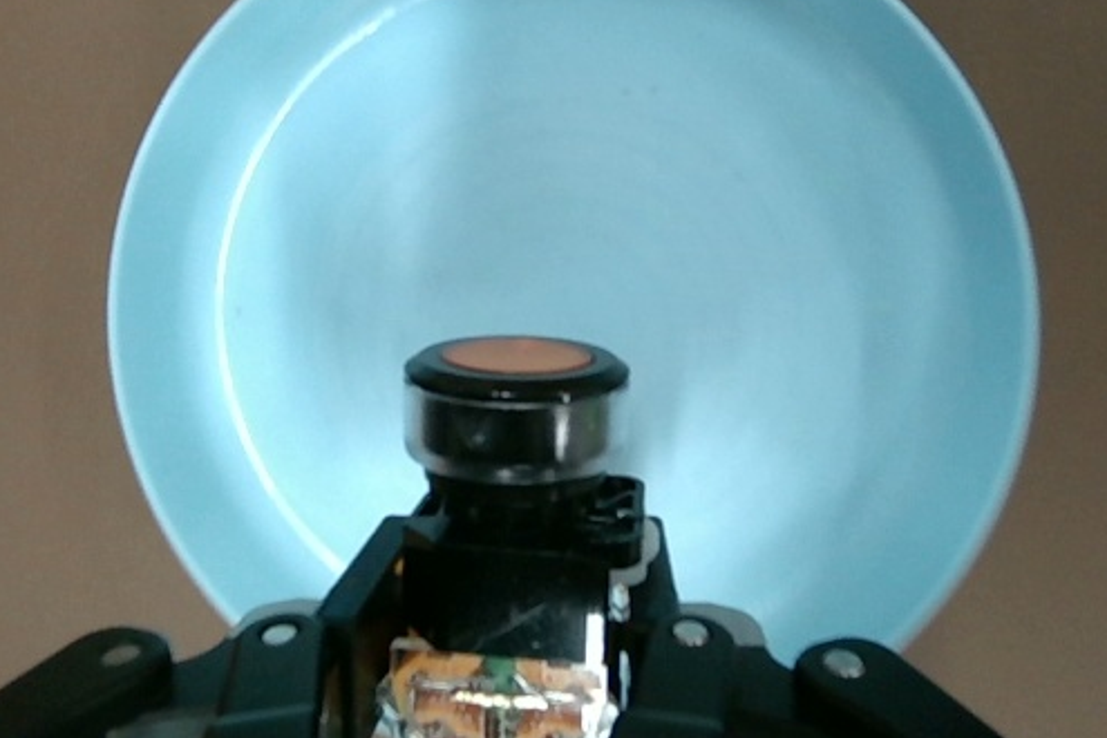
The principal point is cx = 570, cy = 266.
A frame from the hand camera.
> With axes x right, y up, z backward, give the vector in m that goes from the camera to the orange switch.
-0.008, -0.021, -0.123
